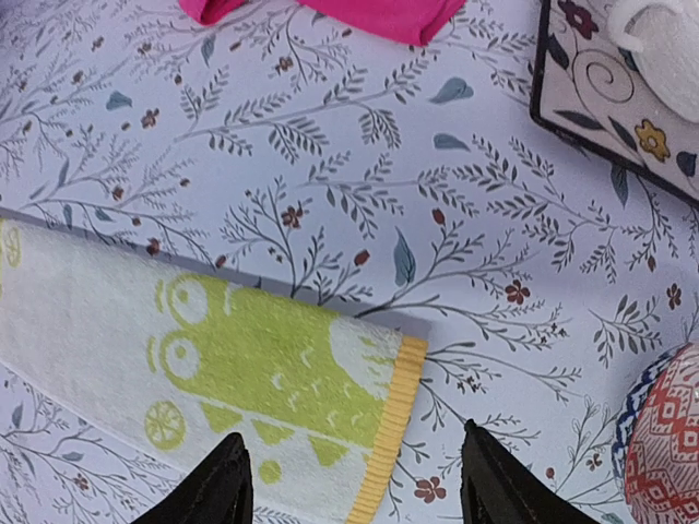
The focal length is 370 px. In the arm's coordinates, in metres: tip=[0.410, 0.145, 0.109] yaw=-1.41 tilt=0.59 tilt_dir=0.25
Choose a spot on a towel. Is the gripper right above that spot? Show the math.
Towel: pixel (176, 359)
Spot straight below the gripper: (367, 387)
Gap right in the image ≈ -0.115 m
Gap up in the image ≈ 0.012 m
Image right, in the arm's axes = (cos(yaw), sin(yaw)) = (cos(-1.41), sin(-1.41)) = (0.160, -0.987)
Image up, in the arm's axes = (-sin(yaw), cos(yaw)) = (0.987, 0.160)
Move = gap right × image right + gap up × image up = -0.115 × (0.160, -0.987) + 0.012 × (0.987, 0.160) = (-0.007, 0.115) m
New position = tip + move = (0.410, 0.145) + (-0.007, 0.115) = (0.403, 0.260) m
Length of the move = √((-0.007)² + 0.115²) = 0.115 m
Lined up (within 0.02 m)? 0.115 ≥ 0.02, so no
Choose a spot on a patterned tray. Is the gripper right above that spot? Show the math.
Patterned tray: pixel (593, 98)
Spot straight below the gripper: (367, 387)
Gap right in the image ≈ 0.163 m
Gap up in the image ≈ 0.175 m
Image right, in the arm's axes = (cos(yaw), sin(yaw)) = (cos(-1.41), sin(-1.41)) = (0.160, -0.987)
Image up, in the arm's axes = (-sin(yaw), cos(yaw)) = (0.987, 0.160)
Move = gap right × image right + gap up × image up = 0.163 × (0.160, -0.987) + 0.175 × (0.987, 0.160) = (0.199, -0.133) m
New position = tip + move = (0.410, 0.145) + (0.199, -0.133) = (0.609, 0.012) m
Length of the move = √(0.199² + (-0.133)²) = 0.239 m
Lined up (within 0.02 m)? 0.239 ≥ 0.02, so no
